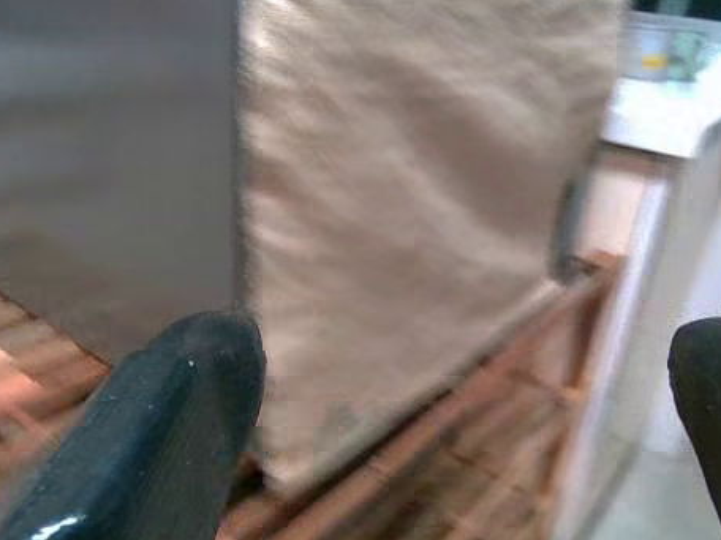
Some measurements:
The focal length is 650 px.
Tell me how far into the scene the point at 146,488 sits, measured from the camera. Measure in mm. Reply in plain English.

The image puts the point at 146,488 at a depth of 64 mm.

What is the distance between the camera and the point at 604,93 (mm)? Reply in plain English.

The depth of the point at 604,93 is 487 mm.

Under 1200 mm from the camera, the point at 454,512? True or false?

true

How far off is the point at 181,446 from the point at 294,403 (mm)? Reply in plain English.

From the point at 294,403 to the point at 181,446 it is 289 mm.

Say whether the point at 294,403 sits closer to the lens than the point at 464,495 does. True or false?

true

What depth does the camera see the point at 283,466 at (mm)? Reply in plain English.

The point at 283,466 appears at a camera distance of 365 mm.

